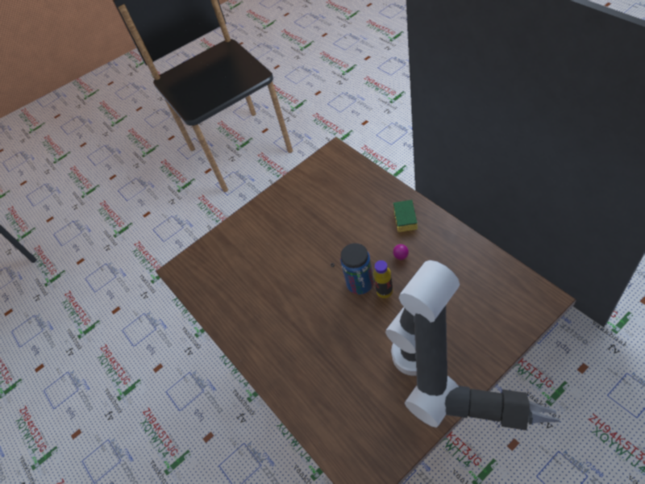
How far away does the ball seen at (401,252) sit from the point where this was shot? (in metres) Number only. 1.47
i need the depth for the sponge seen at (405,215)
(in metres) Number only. 1.54
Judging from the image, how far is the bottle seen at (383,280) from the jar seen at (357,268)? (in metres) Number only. 0.07
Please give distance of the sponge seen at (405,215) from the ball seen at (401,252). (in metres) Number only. 0.13
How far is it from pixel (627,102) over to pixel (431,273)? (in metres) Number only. 0.73
